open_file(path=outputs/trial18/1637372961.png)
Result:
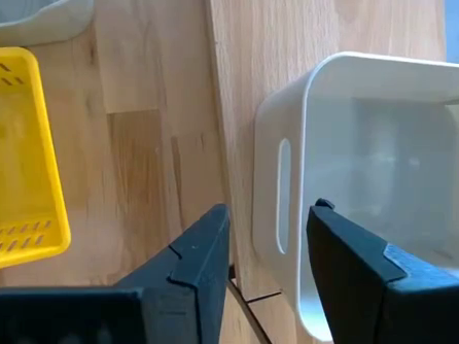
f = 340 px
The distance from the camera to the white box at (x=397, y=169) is 281 mm.
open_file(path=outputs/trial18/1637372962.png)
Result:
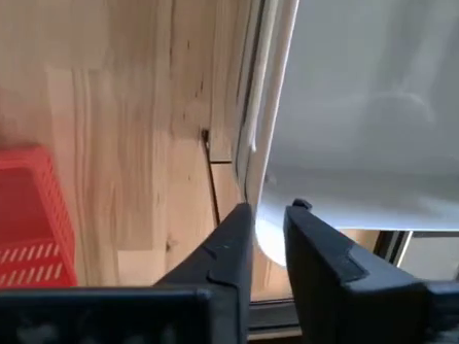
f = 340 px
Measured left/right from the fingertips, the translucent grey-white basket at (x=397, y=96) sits 125 mm to the right.
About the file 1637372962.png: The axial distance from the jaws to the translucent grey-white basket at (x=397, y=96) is 191 mm.
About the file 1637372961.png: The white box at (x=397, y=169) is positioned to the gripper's right.
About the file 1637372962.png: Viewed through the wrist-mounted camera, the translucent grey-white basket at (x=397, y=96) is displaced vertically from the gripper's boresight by 7 mm up.
